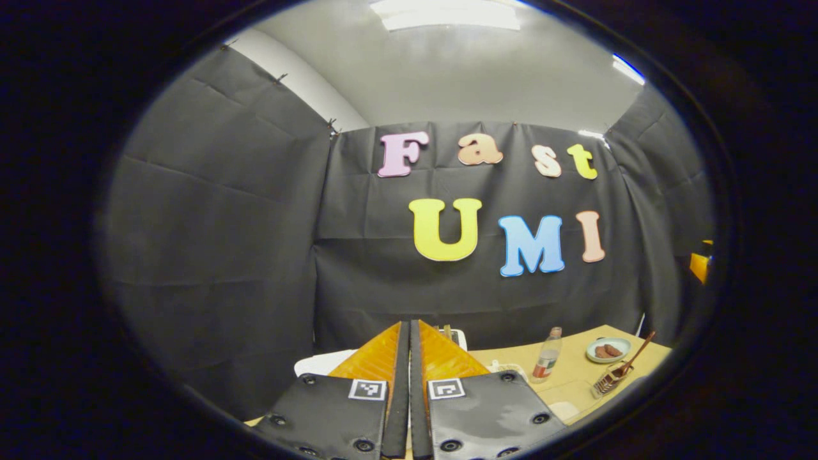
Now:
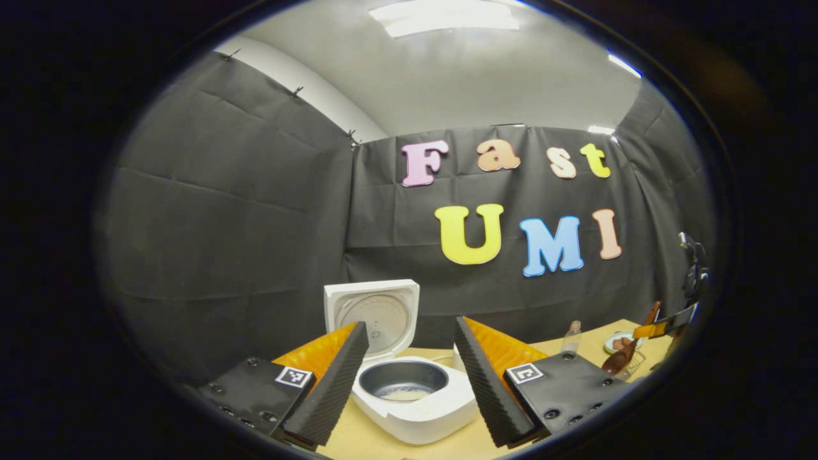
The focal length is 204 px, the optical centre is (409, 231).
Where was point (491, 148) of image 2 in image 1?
[473, 142]
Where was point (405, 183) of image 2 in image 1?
[380, 173]
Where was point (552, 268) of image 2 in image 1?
[531, 269]
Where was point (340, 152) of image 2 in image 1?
[317, 140]
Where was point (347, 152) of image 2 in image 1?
[325, 140]
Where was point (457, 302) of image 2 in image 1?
[429, 300]
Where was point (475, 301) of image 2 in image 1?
[448, 301]
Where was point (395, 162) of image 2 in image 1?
[372, 152]
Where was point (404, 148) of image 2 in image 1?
[382, 138]
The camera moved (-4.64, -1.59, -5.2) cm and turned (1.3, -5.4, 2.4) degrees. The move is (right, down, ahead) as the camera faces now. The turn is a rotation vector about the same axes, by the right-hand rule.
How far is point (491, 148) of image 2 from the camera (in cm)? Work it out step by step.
Match in image 1: (473, 142)
Lens distortion: too large to triangulate
Estimated depth ≈ 112.6 cm
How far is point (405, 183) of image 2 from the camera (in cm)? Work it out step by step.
Match in image 1: (380, 173)
Lens distortion: too large to triangulate
Estimated depth ≈ 117.4 cm
